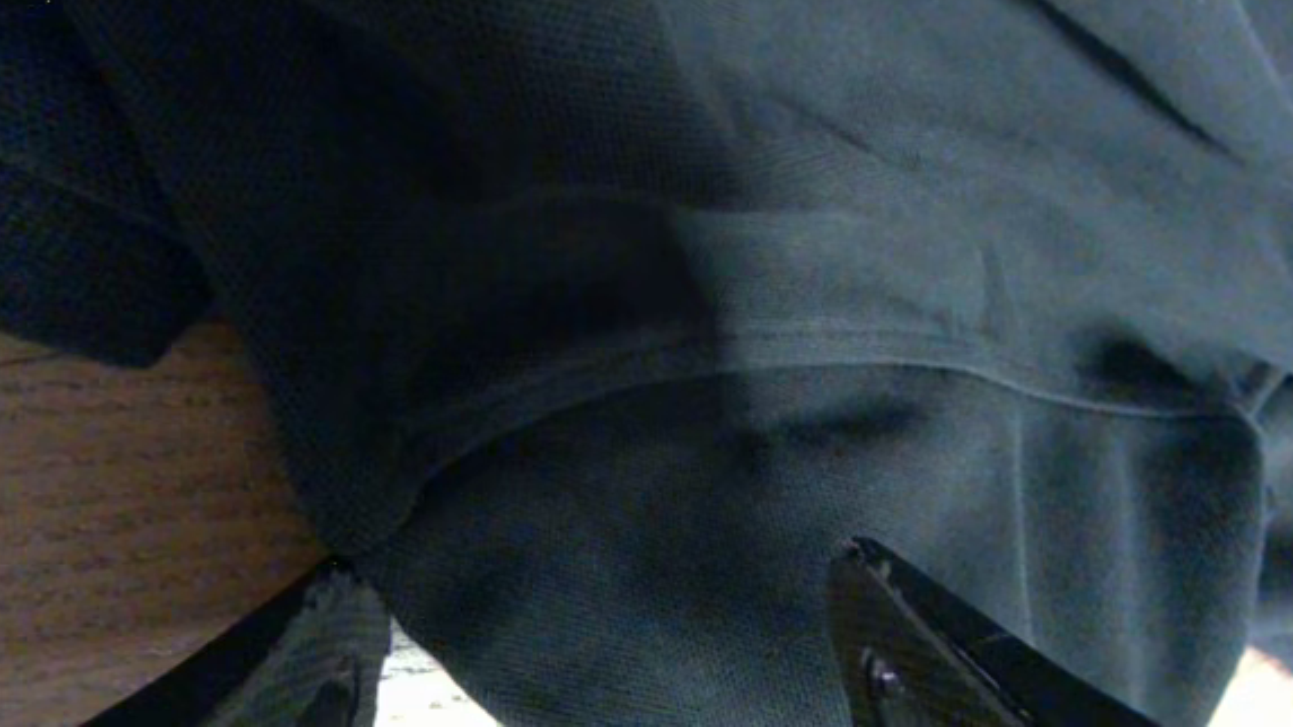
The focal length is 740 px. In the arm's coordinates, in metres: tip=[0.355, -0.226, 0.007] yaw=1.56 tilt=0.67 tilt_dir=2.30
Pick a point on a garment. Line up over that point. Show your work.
Garment: at (743, 238)
Spot straight below the gripper: (568, 557)
Offset right in the picture ≈ 0.029 m
Offset up in the picture ≈ 0.047 m
Picture right, in the arm's axes = (cos(yaw), sin(yaw)) = (cos(1.56), sin(1.56)) = (0.011, 1.000)
Picture up, in the arm's axes = (-sin(yaw), cos(yaw)) = (-1.000, 0.011)
Move = offset right * picture right + offset up * picture up = 0.029 * (0.011, 1.000) + 0.047 * (-1.000, 0.011) = (-0.047, 0.030) m
New position = tip + move = (0.355, -0.226) + (-0.047, 0.030) = (0.308, -0.196) m
Length of the move = sqrt((-0.047)^2 + 0.030^2) = 0.056 m
Lined up to begin with (within 0.02 m)? 0.056 >= 0.02, so no
